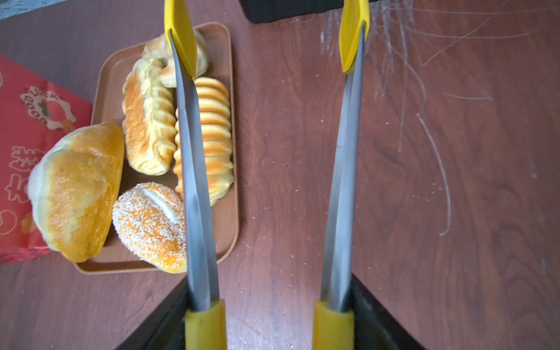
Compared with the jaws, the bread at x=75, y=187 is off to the left.
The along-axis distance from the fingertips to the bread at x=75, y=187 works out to ten centimetres.
